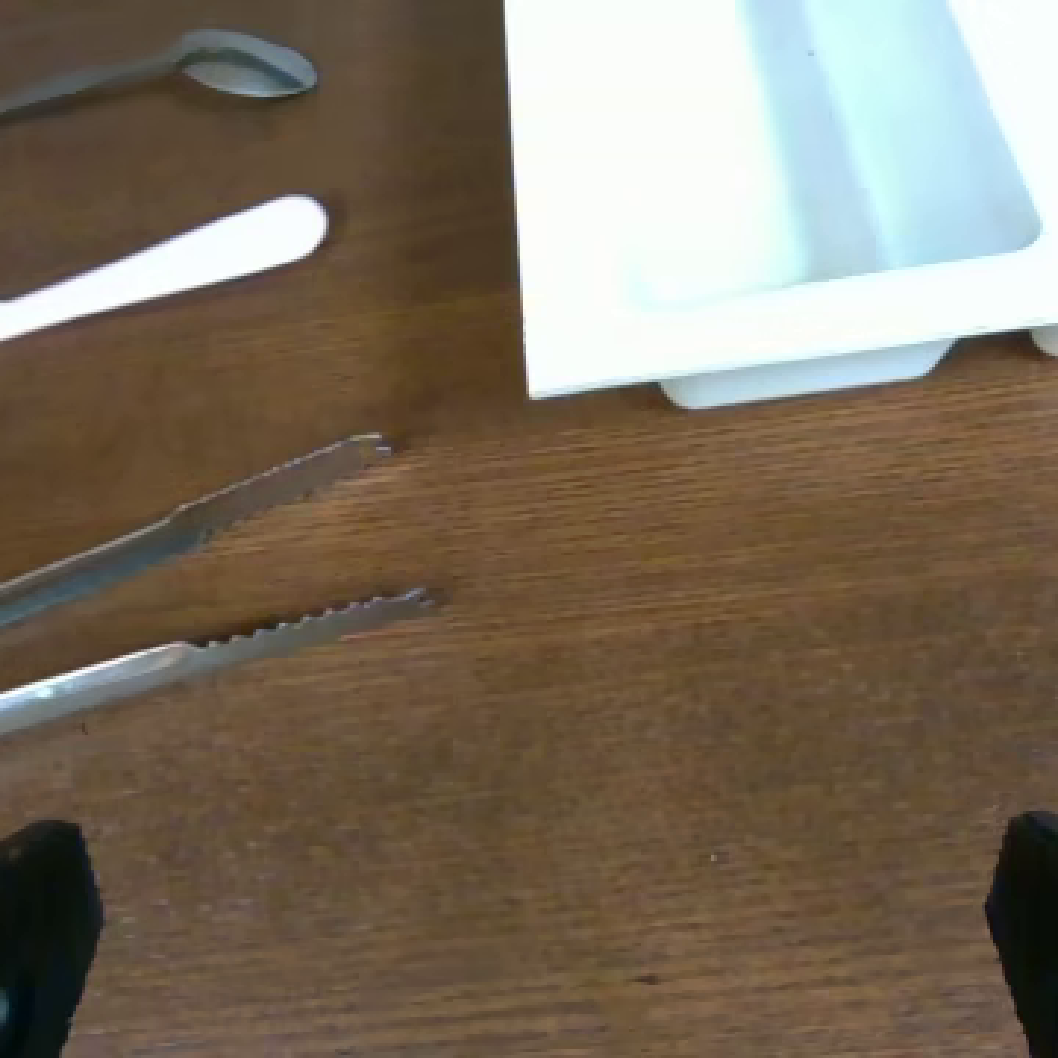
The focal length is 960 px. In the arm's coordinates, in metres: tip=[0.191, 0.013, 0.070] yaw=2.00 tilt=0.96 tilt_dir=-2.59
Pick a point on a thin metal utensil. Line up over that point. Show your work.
Thin metal utensil: at (171, 662)
Going straight down, the gripper lands at: (620, 941)
Offset right in the picture ≈ -0.094 m
Offset up in the picture ≈ 0.055 m
Picture right, in the arm's axes = (cos(yaw), sin(yaw)) = (cos(2.00), sin(2.00)) = (-0.416, 0.909)
Picture up, in the arm's axes = (-sin(yaw), cos(yaw)) = (-0.909, -0.416)
Move = offset right × picture right + offset up × picture up = -0.094 × (-0.416, 0.909) + 0.055 × (-0.909, -0.416) = (-0.011, -0.108) m
Target = tip + move = (0.191, 0.013) + (-0.011, -0.108) = (0.180, -0.095) m
Distance to move = √((-0.011)² + (-0.108)²) = 0.109 m
Already lined up (within 0.02 m)? 0.109 ≥ 0.02, so no
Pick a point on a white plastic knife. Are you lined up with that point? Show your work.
White plastic knife: at (268, 236)
Going straight down, the gripper lands at: (620, 941)
Offset right in the picture ≈ -0.089 m
Offset up in the picture ≈ 0.174 m
Picture right, in the arm's axes = (cos(yaw), sin(yaw)) = (cos(2.00), sin(2.00)) = (-0.416, 0.909)
Picture up, in the arm's axes = (-sin(yaw), cos(yaw)) = (-0.909, -0.416)
Move = offset right × picture right + offset up × picture up = -0.089 × (-0.416, 0.909) + 0.174 × (-0.909, -0.416) = (-0.121, -0.153) m
Target = tip + move = (0.191, 0.013) + (-0.121, -0.153) = (0.070, -0.140) m
Distance to move = √((-0.121)² + (-0.153)²) = 0.195 m
Lined up (within 0.02 m)? 0.195 ≥ 0.02, so no
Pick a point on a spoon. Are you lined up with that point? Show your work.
Spoon: at (248, 69)
Going straight down, the gripper lands at: (620, 941)
Offset right in the picture ≈ -0.105 m
Offset up in the picture ≈ 0.244 m
Picture right, in the arm's axes = (cos(yaw), sin(yaw)) = (cos(2.00), sin(2.00)) = (-0.416, 0.909)
Picture up, in the arm's axes = (-sin(yaw), cos(yaw)) = (-0.909, -0.416)
Move = offset right × picture right + offset up × picture up = -0.105 × (-0.416, 0.909) + 0.244 × (-0.909, -0.416) = (-0.178, -0.197) m
Target = tip + move = (0.191, 0.013) + (-0.178, -0.197) = (0.013, -0.184) m
Distance to move = √((-0.178)² + (-0.197)²) = 0.266 m
Lined up (within 0.02 m)? 0.266 ≥ 0.02, so no
